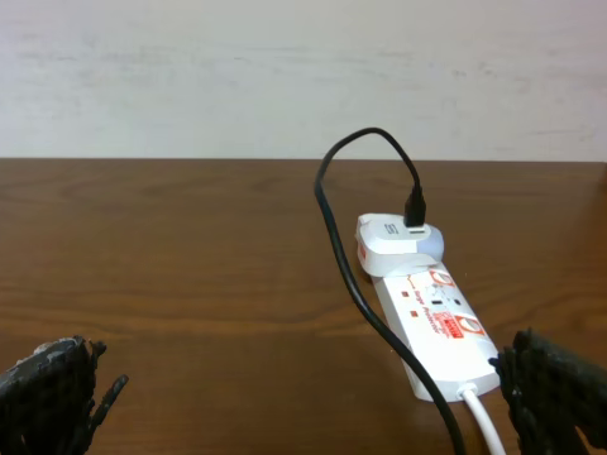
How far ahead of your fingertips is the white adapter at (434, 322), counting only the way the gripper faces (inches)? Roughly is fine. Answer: 7 inches
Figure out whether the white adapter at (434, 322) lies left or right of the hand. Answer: right
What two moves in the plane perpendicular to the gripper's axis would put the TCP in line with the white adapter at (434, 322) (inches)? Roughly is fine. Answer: right by 4 inches; down by 5 inches
